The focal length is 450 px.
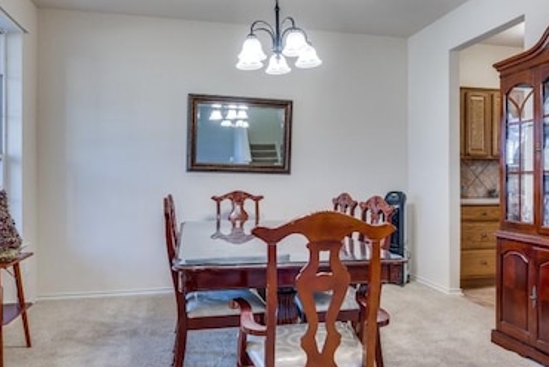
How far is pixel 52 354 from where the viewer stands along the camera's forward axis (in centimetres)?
289

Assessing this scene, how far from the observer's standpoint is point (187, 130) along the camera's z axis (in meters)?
4.45

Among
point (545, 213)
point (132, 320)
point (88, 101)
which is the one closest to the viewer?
point (545, 213)

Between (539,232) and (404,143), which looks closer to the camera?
(539,232)

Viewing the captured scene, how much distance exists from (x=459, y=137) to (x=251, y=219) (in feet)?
7.28

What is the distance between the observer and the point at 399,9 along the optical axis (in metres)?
4.13

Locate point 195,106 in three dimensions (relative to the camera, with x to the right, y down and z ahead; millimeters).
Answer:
(-762, -745, 4424)

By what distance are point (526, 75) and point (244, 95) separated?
262cm

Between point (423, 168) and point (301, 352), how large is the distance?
343 cm

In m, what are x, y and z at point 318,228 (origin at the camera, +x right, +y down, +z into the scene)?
(0.14, 0.14, 1.44)

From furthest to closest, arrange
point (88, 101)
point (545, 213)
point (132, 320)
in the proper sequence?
point (88, 101)
point (132, 320)
point (545, 213)

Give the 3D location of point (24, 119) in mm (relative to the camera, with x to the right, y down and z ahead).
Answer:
(-2093, -535, 3898)

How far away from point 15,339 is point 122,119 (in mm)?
2084

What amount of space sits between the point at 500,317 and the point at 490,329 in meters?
0.40

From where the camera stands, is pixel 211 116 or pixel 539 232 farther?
pixel 211 116

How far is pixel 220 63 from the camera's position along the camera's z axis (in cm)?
455

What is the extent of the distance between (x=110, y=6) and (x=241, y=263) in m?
3.16

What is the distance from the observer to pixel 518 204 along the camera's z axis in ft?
9.41

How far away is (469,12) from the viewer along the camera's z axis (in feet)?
12.9

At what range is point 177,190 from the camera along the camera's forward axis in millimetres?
4456

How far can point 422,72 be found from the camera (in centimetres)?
472

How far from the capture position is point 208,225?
12.4ft

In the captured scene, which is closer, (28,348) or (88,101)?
(28,348)
